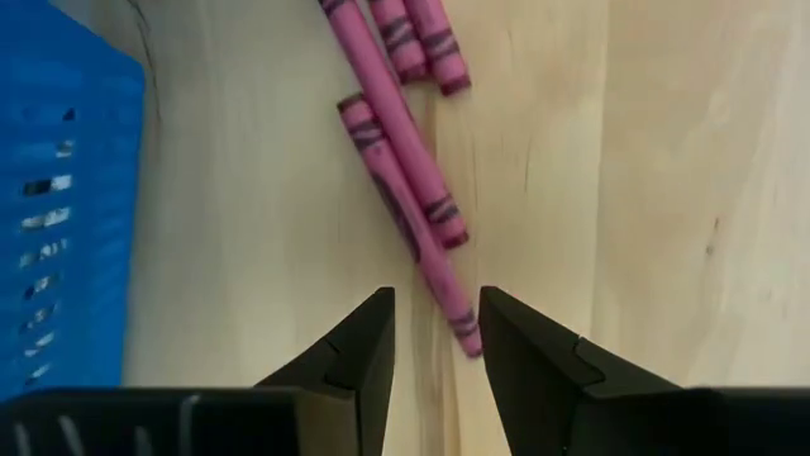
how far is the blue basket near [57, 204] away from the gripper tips 88 millimeters
